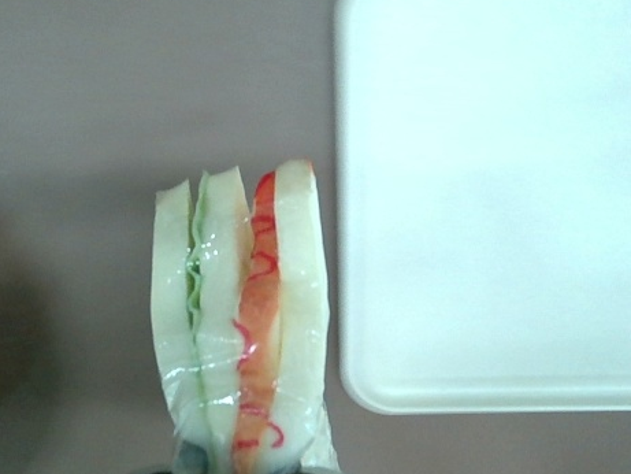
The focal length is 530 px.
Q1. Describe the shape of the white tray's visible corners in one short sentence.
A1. The tray's visible corners are rounded.

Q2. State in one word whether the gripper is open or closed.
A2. Closed

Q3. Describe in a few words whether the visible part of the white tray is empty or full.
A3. Empty

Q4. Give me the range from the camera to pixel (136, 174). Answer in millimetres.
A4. 315

